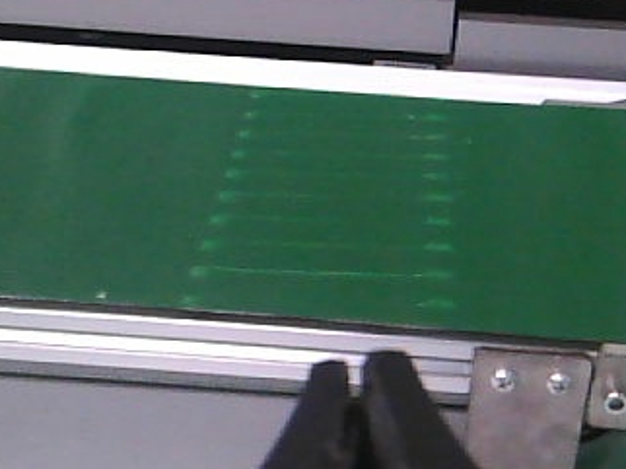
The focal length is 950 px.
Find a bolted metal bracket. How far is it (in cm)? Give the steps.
Location: (529, 394)
Edge pixels: (466, 430), (578, 440)
Apparent size = sqrt((578 - 466)**2 + (440 - 430)**2) = 112 px
Real size ~ 3.3 cm
Distance from the camera = focal length * real size / apparent size = 950 * 3.3 / 112 = 28.0 cm
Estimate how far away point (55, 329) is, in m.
0.28
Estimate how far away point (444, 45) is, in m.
0.59
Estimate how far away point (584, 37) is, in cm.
58.2
